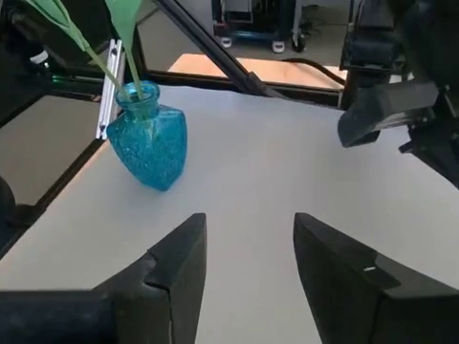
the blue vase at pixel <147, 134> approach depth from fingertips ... 22.4 cm.
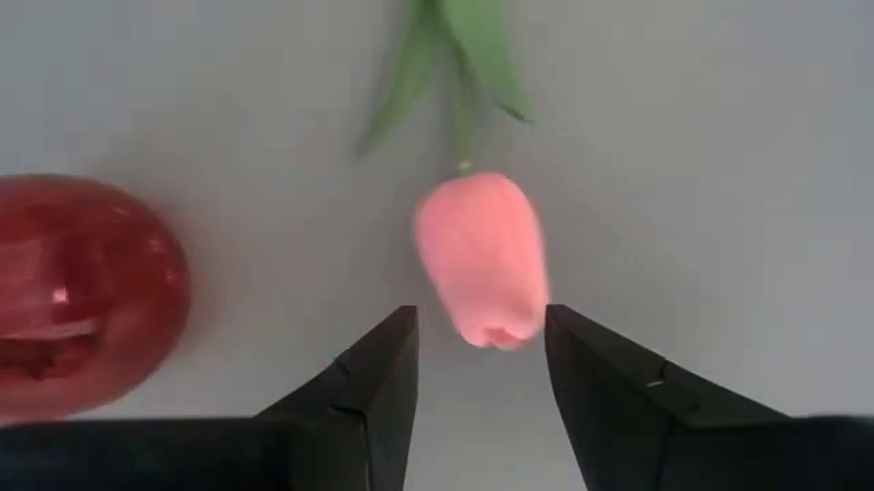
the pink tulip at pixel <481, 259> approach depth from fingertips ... 0.8 cm.
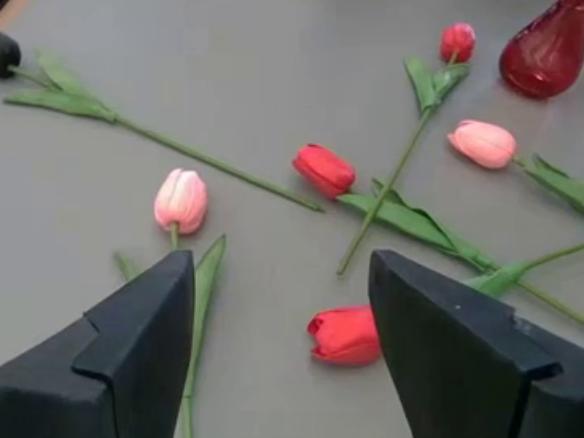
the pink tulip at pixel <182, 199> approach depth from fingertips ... 22.1 cm.
